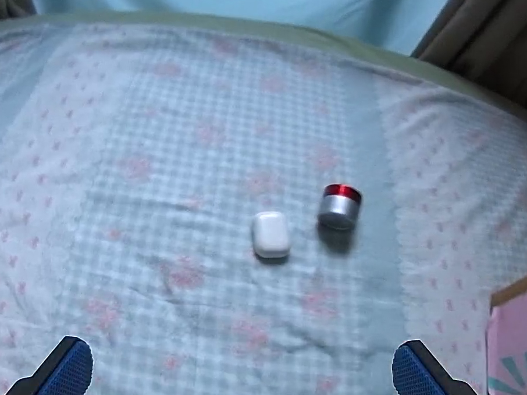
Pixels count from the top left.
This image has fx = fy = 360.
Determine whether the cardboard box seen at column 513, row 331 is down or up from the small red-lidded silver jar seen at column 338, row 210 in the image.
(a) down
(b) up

(a) down

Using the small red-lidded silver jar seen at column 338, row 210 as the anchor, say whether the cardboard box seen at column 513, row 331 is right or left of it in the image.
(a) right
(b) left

(a) right

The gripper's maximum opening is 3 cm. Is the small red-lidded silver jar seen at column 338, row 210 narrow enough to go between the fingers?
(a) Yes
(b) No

(b) No

